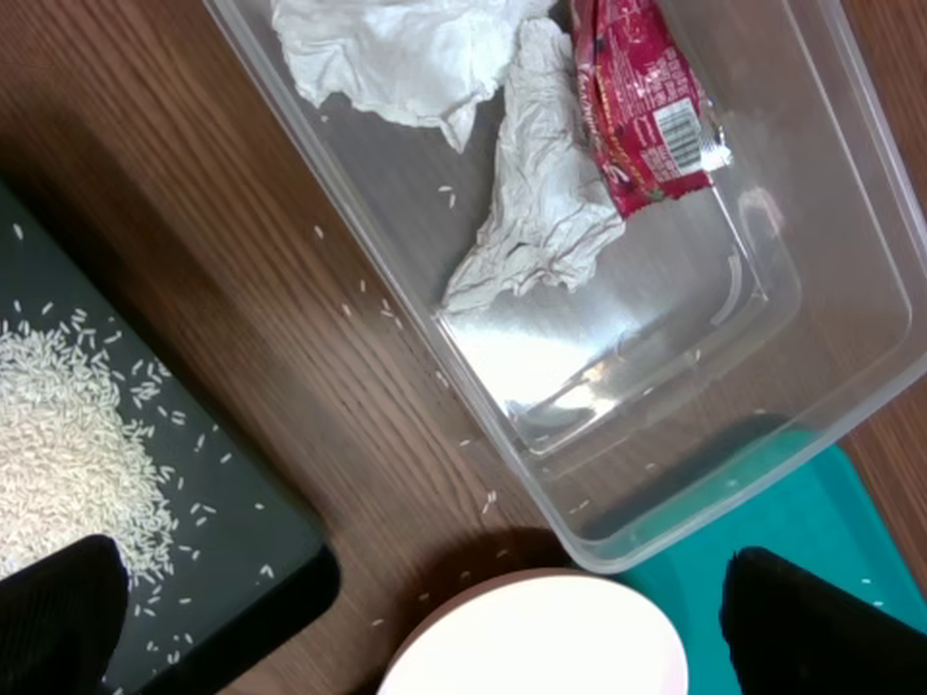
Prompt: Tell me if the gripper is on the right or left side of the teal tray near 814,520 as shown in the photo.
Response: left

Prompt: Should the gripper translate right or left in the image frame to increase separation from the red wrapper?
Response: left

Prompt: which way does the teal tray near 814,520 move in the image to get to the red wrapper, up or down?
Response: up

